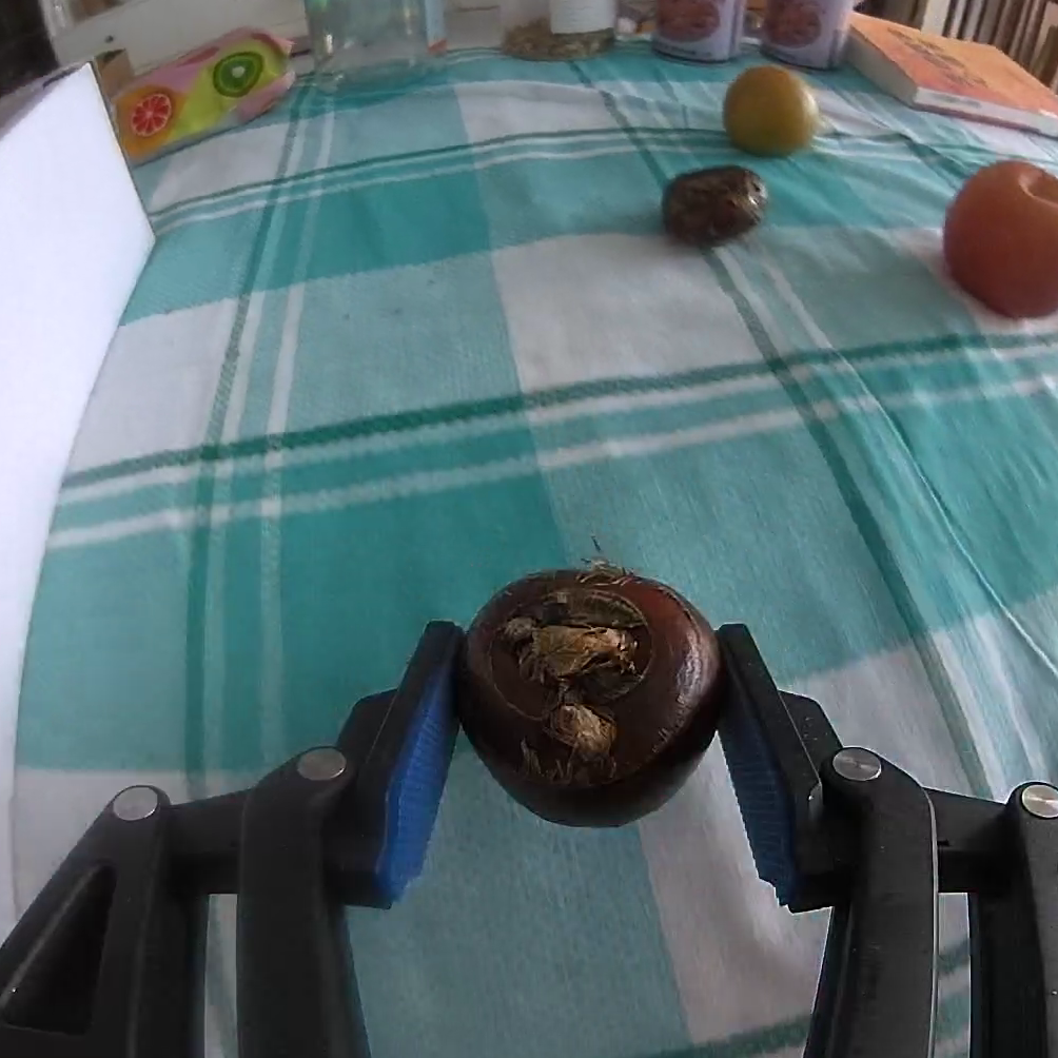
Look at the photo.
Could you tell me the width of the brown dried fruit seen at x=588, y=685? The width across the brown dried fruit seen at x=588, y=685 works out to 4.2 cm.
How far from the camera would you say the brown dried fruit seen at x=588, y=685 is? Measured from the camera, the brown dried fruit seen at x=588, y=685 is 9.5 cm away.
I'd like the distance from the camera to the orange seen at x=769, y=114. The camera sees the orange seen at x=769, y=114 at a depth of 26.9 cm.
